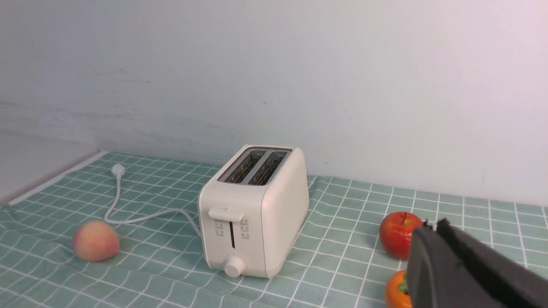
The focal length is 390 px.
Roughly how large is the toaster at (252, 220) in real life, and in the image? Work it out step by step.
True size: about 24.6 cm
Opposite edges: (250, 275), (256, 145)
Apparent size = sqrt((256 - 250)^2 + (275 - 145)^2) = 130 px
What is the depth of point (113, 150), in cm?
127.8
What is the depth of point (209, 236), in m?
0.64
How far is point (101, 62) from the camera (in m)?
1.12
